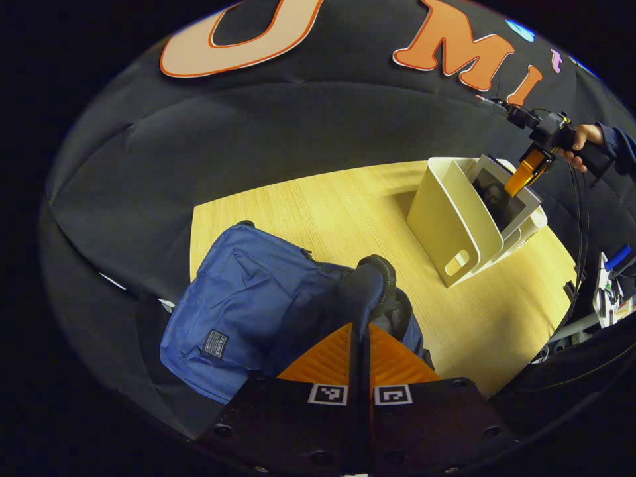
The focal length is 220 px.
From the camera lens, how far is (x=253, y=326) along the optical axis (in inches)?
11.81

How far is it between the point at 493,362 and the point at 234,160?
0.842m

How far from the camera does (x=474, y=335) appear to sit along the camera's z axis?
0.338 m

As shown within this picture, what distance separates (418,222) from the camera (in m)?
0.480

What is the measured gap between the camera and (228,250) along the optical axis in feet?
1.153

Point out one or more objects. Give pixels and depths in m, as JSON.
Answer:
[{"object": "wooden table", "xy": [355, 205], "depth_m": 0.570}, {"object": "shelf", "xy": [451, 218], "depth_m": 0.357}, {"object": "book", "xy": [501, 199], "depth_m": 0.344}, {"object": "blue schoolbag", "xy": [242, 311], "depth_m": 0.310}]

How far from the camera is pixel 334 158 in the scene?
570mm

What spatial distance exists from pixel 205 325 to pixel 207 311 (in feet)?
0.090

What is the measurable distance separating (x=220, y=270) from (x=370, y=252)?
32.9 cm

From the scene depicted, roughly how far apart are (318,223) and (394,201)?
23.9 cm

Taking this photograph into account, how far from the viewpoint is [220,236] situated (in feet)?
1.166

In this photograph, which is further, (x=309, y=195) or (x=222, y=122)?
(x=309, y=195)

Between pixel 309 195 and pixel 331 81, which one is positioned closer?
pixel 331 81

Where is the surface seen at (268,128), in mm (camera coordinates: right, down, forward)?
(-122, -279, 414)

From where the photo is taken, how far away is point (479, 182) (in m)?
0.397

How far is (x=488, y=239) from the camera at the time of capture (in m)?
0.360

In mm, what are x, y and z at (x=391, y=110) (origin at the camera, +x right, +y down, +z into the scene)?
(177, -389, 444)
